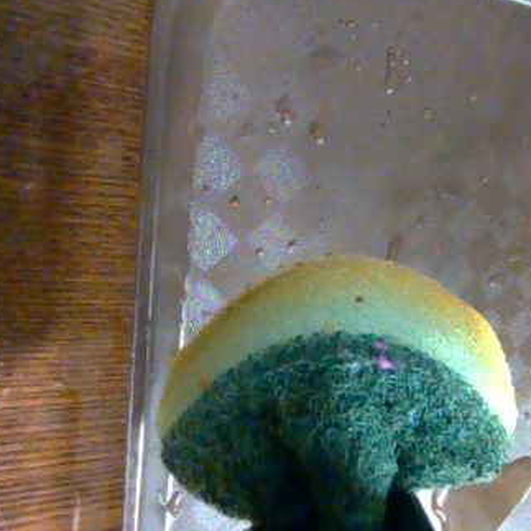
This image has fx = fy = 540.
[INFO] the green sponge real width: 2.9 cm
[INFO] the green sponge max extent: 4.6 cm
